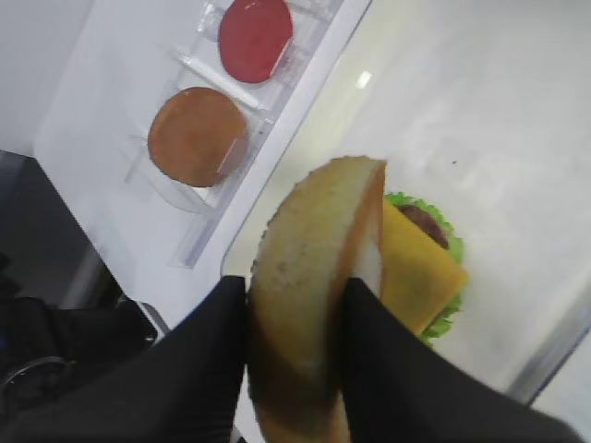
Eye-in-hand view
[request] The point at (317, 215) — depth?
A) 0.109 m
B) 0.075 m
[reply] A
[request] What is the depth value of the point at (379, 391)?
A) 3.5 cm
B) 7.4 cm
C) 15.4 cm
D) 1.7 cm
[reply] B
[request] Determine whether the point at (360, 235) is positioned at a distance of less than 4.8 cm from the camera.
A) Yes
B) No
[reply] B
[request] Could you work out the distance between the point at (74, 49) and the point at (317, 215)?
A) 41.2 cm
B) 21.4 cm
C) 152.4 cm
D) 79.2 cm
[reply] D
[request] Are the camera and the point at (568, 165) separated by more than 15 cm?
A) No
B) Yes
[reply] B
